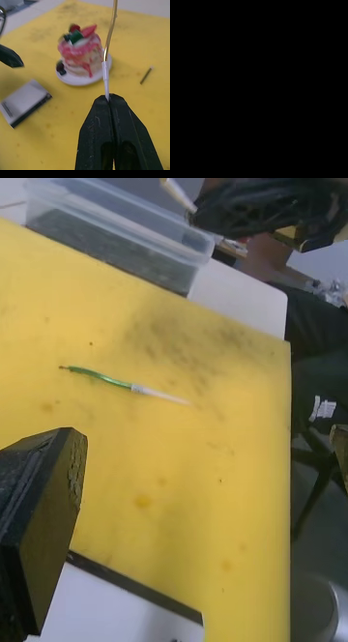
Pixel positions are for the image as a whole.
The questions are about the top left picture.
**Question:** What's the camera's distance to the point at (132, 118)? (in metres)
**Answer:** 0.067 metres

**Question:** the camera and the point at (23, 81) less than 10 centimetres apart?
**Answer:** no

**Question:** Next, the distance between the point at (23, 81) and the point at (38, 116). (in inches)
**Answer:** 4.3 inches

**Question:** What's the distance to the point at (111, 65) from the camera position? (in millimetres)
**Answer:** 298 millimetres

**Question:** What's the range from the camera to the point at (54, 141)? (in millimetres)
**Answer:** 221 millimetres

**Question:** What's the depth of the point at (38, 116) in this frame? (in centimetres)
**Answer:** 25.8 centimetres

